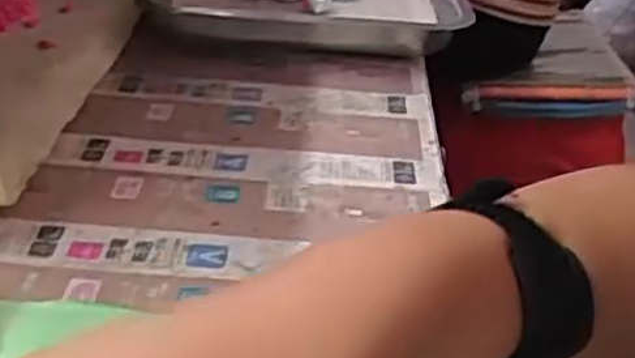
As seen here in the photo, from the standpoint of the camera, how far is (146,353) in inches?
6.96

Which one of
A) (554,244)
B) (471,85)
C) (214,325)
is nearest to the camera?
(214,325)

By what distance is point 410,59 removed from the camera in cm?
62.4

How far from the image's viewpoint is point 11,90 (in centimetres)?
54.8

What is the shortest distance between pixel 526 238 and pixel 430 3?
1.510 feet

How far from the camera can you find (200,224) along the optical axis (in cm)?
46.6

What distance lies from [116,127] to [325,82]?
0.487 feet

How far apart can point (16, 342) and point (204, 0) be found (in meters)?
0.387

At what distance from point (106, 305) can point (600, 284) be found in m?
0.222

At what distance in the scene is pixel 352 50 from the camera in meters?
0.622

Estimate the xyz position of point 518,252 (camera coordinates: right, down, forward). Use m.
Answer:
(0.062, 0.022, 0.273)

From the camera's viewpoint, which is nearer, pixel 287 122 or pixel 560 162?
pixel 287 122

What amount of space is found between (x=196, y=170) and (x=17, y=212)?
0.103 meters

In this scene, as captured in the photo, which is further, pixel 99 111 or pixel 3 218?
pixel 99 111

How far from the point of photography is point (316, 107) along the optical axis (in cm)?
57.3

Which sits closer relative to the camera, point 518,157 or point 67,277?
point 67,277

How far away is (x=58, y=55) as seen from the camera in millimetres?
597

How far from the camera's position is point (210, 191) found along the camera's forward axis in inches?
19.39

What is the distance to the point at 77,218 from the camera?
46.5 cm

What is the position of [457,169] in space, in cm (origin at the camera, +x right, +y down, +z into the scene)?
(16.1, -1.2, 101.4)

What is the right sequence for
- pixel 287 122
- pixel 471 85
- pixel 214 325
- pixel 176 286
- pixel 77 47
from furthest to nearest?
pixel 471 85 → pixel 77 47 → pixel 287 122 → pixel 176 286 → pixel 214 325

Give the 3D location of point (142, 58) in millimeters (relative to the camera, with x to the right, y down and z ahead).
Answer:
(-124, -86, 608)

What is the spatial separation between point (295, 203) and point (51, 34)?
258 millimetres
